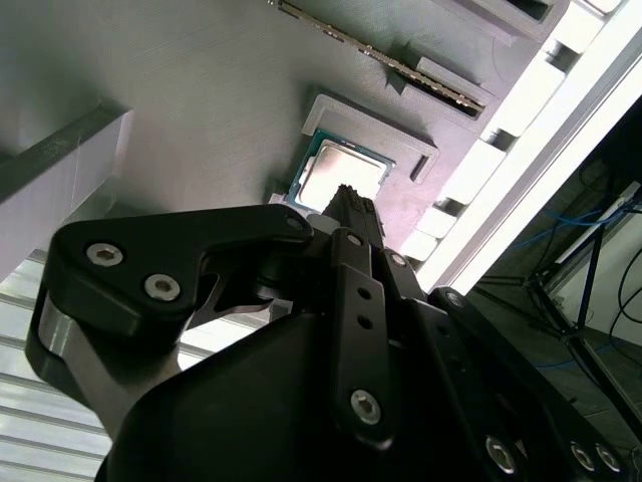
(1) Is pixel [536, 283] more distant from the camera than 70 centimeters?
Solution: yes
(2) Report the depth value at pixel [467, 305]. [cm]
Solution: roughly 12.0 centimeters
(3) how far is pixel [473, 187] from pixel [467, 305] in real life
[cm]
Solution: roughly 9.7 centimeters
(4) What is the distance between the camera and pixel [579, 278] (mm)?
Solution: roughly 1153 millimeters
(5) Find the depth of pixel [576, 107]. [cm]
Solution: roughly 17.8 centimeters
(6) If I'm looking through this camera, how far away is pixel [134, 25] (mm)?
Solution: roughly 150 millimeters
